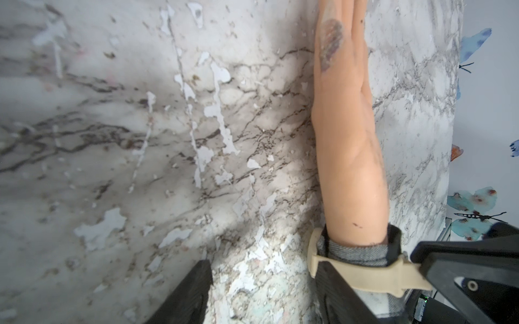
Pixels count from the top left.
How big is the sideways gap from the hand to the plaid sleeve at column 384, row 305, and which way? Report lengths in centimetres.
Right by 7.7 centimetres.
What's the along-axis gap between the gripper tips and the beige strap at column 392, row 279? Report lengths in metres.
Approx. 0.006 metres.
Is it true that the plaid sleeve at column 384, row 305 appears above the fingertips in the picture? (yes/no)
No.
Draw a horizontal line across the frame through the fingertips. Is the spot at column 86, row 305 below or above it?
Below.
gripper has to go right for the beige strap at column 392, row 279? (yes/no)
Yes.
